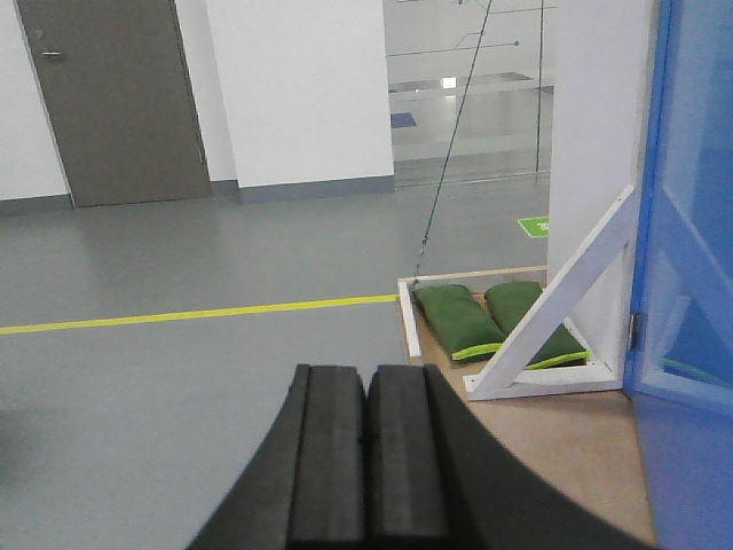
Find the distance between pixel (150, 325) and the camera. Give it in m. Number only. 2.169
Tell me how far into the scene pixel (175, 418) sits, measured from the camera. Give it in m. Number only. 1.626
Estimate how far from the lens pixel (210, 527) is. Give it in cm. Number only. 7.8
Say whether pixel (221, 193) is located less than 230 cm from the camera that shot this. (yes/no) no
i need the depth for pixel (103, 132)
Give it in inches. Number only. 144.1
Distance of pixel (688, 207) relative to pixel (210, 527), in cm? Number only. 123.3
